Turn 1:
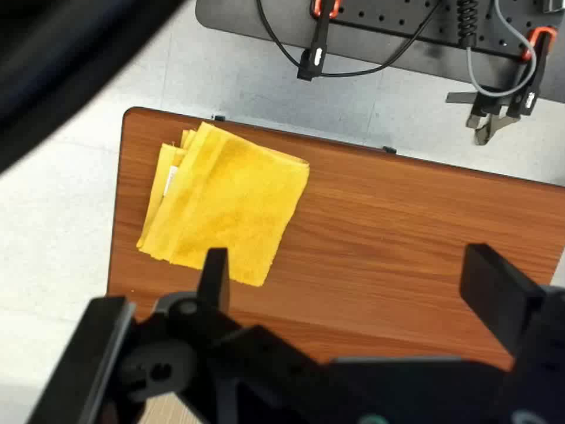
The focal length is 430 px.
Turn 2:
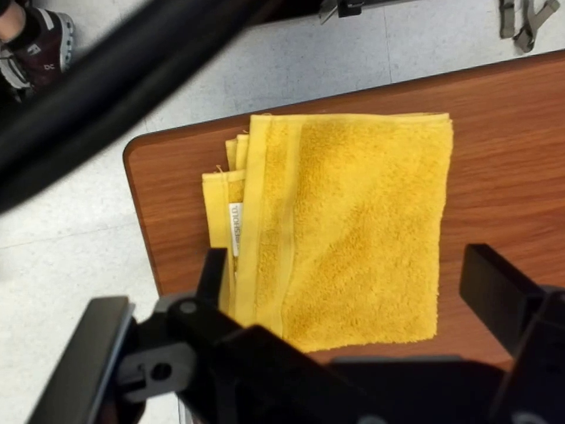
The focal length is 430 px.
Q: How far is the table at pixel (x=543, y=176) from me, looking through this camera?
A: 335 mm.
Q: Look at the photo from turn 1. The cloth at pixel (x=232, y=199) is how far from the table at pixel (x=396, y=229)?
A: 214 mm.
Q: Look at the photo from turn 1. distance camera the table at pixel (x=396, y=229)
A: 559 mm.
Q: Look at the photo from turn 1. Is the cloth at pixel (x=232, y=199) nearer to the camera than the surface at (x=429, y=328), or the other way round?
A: The cloth at pixel (x=232, y=199).
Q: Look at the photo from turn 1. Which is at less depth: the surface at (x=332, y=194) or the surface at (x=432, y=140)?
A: The surface at (x=332, y=194).
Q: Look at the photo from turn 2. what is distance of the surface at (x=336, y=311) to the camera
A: 313 mm.
